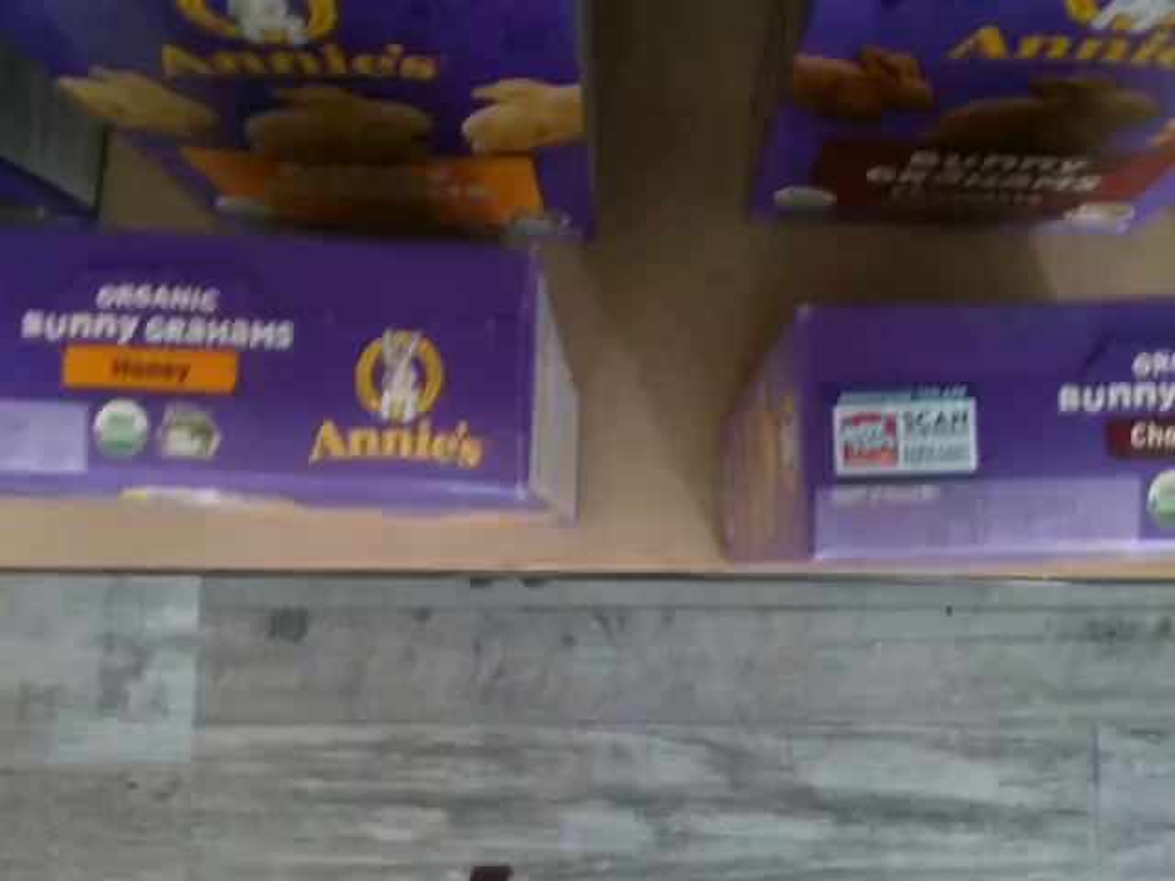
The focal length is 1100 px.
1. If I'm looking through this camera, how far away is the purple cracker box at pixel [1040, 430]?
It's 19.8 cm away.
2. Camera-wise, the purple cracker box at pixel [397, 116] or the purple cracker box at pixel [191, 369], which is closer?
the purple cracker box at pixel [191, 369]
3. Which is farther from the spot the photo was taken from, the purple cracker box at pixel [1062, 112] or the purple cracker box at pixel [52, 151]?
The purple cracker box at pixel [52, 151] is the more distant one.
